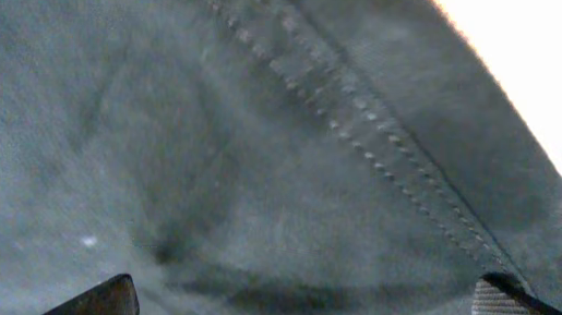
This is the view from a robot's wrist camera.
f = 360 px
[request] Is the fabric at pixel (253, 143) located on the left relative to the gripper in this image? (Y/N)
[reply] Y
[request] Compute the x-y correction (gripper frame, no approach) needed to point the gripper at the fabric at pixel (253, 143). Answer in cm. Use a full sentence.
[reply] In the tool frame, pointing the fingers straight at the fabric at pixel (253, 143) calls for a shift of 1.4 cm to the left and 4.0 cm up.
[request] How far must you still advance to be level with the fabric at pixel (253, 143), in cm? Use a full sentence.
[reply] Depth-wise, along the approach, the fabric at pixel (253, 143) lies in front of the fingers by 0.7 cm.
